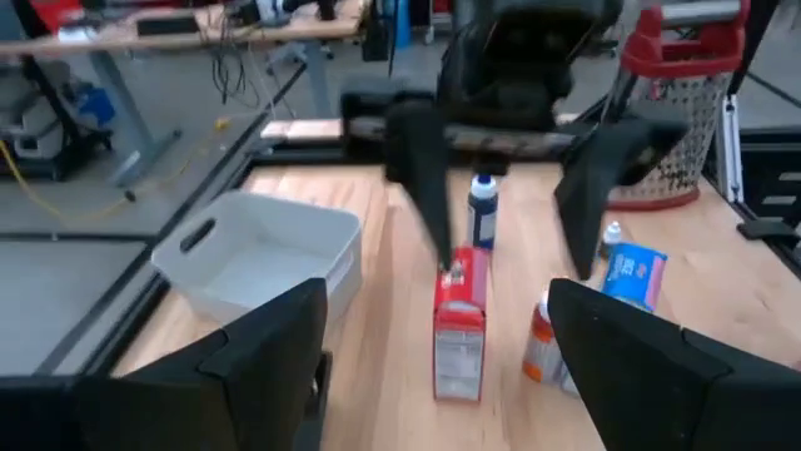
From the camera's perspective, should a hand pushing the bottle at [482, 199] sideways toward the gripper start on its left or right side?
A: right B: left
=> A: right
If a conveyor moved the bottle at [482, 199] sideways until it reached the gripper, would it carry the bottle at [482, 199] right or left in the camera image?
A: left B: right
=> A: left
